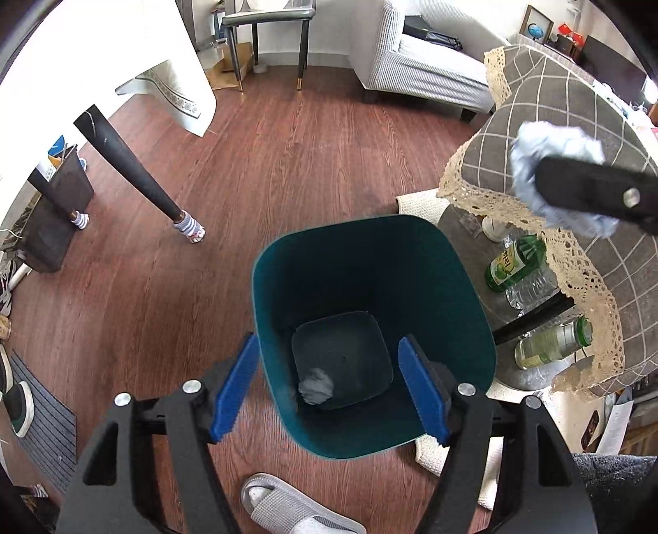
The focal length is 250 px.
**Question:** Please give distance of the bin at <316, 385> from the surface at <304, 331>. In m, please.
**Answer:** 0.108 meters

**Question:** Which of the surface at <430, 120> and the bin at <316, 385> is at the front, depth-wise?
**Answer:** the bin at <316, 385>

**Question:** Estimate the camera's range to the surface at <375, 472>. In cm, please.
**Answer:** 37.1 centimeters

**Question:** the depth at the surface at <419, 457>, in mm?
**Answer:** 359 millimeters

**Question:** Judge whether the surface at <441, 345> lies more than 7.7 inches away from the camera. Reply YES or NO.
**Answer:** YES

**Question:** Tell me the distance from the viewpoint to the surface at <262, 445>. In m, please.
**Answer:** 0.385 meters

